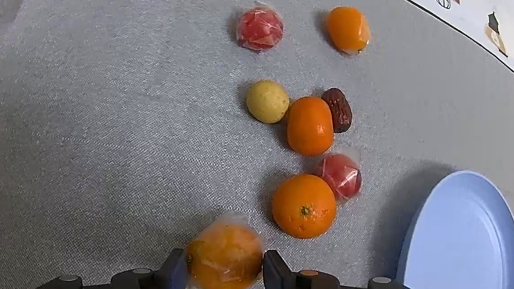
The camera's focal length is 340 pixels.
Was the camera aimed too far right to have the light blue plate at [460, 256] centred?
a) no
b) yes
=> a)
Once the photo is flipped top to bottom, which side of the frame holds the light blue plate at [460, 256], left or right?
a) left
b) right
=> b)
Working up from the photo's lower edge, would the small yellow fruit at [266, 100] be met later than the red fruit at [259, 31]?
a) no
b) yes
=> a)
